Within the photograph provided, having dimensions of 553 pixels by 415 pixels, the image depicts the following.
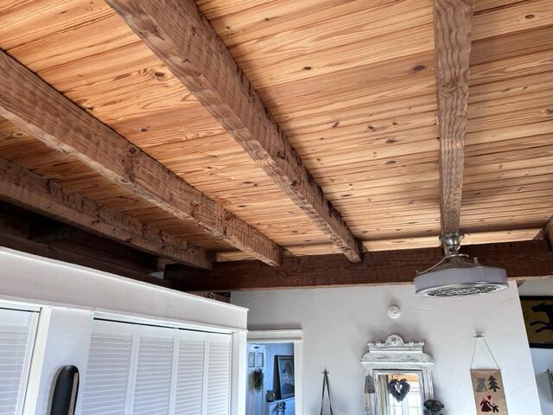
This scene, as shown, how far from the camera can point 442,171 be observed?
1788 millimetres

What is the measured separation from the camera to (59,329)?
2.21 meters

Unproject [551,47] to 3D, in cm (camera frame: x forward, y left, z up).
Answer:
(129, -84, 49)

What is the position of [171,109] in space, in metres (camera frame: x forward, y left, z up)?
(1.58, 0.39, 0.37)

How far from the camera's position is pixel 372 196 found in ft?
8.14

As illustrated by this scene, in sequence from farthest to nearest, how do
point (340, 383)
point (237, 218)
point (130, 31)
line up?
1. point (340, 383)
2. point (237, 218)
3. point (130, 31)

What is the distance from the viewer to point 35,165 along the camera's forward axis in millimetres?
2105

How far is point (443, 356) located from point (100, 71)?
4.41m

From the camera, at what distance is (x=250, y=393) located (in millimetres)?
6746

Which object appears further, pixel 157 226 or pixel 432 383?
pixel 432 383

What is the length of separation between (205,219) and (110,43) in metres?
1.35

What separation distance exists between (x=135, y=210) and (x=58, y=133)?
54.8 inches

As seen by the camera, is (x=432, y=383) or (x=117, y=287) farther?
(x=432, y=383)

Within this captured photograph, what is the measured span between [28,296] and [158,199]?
30.9 inches

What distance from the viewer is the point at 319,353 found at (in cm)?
492

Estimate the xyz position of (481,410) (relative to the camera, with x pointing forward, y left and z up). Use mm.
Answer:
(4230, -2062, -2036)

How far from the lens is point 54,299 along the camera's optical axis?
2178mm

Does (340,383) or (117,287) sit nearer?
(117,287)

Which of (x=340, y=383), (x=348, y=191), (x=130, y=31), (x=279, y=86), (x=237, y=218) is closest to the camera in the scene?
(x=130, y=31)

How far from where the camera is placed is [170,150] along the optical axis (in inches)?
75.8

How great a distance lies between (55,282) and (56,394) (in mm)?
555

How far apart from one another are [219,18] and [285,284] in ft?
9.20

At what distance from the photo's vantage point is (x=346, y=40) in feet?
4.07
